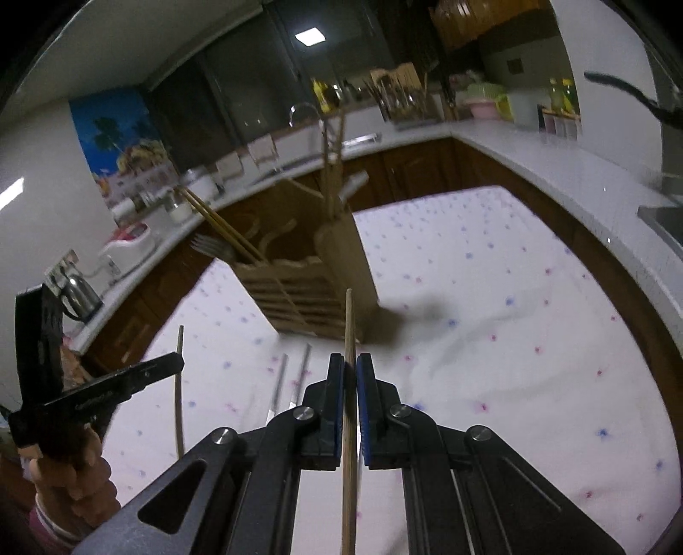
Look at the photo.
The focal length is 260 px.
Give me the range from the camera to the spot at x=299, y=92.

That's 1466 millimeters.

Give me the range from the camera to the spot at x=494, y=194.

That's 456 millimeters.

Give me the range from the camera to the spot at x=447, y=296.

That's 300 millimeters.

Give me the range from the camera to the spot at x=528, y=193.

That's 449 millimeters.

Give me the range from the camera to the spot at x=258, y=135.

That's 1711 millimeters.

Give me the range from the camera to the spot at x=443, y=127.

That's 1102 millimeters.

